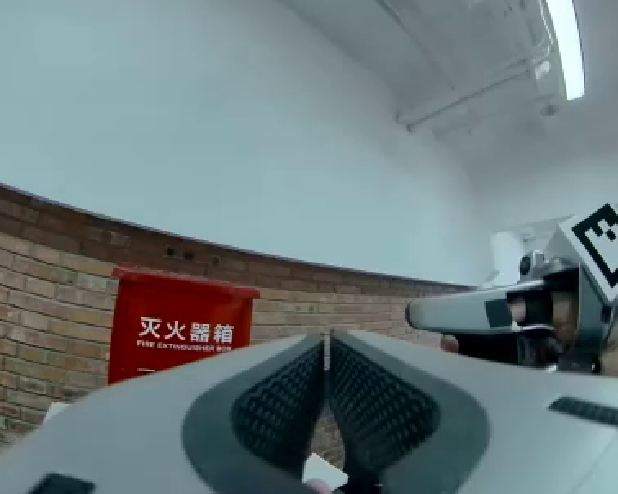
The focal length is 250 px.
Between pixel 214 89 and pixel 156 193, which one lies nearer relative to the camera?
pixel 156 193

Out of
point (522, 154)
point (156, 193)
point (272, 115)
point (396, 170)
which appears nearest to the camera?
point (156, 193)

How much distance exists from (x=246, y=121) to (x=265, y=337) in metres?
1.005

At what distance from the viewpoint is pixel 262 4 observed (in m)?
1.101

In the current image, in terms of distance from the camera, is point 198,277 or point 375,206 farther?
point 375,206

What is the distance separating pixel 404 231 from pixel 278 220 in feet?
3.482

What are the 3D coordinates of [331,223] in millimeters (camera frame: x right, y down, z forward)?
(116, -125, 1296)

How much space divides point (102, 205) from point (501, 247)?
4.120 meters

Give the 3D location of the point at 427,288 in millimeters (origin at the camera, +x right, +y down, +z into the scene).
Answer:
(1078, 406, 2130)

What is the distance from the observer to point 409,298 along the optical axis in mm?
1924

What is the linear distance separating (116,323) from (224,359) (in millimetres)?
542

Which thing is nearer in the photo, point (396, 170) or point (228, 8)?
point (228, 8)

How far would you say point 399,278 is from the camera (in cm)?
185.9

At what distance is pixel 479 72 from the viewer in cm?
172.2

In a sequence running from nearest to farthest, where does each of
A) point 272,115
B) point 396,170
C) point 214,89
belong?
1. point 214,89
2. point 272,115
3. point 396,170

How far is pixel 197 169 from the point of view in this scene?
2.910 ft

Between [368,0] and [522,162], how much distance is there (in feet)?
9.357

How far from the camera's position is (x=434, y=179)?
218.1 cm

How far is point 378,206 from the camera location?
1567 mm

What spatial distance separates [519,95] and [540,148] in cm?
107.4

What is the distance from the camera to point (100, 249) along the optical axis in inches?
30.01

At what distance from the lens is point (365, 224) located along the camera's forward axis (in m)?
1.469

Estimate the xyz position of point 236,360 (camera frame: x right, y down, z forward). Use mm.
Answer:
(-28, 43, 90)
